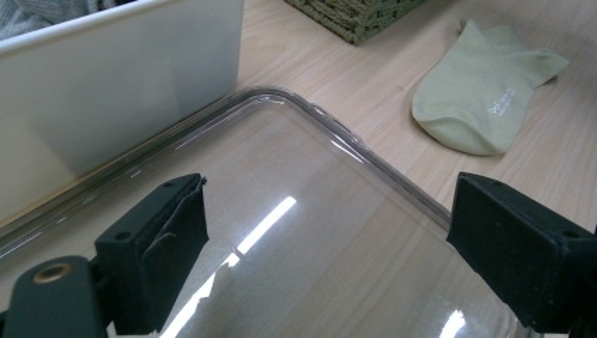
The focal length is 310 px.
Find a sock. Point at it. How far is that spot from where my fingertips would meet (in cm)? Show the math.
Where the fingertips would meet: pixel (326, 186), depth ≈ 11.2 cm
Sock: pixel (485, 99), depth ≈ 23.5 cm
Ahead = object depth − fingertip depth = 23.5 − 11.2 = 12.3 cm
Right of the fingertips ≈ 13.5 cm
Down from the fingertips ≈ -6.0 cm
Straight-line distance = √(ahead² + right² + down²) = √(12.3² + 13.5² + (-6.0)²) = 19.2 cm
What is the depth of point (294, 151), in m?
0.178
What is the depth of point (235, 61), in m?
0.175
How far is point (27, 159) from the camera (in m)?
0.117
